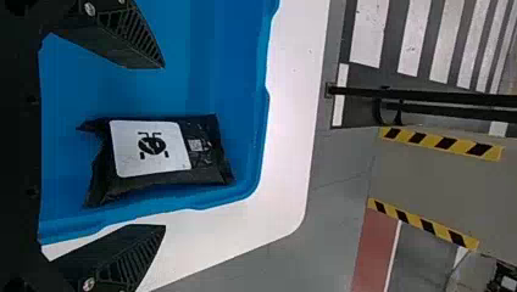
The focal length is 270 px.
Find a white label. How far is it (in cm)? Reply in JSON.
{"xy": [149, 149], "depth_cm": 24.2}
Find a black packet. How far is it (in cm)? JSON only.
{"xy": [209, 173], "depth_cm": 27.1}
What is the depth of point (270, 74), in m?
0.38
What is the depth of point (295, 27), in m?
0.39
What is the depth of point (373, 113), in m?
2.14
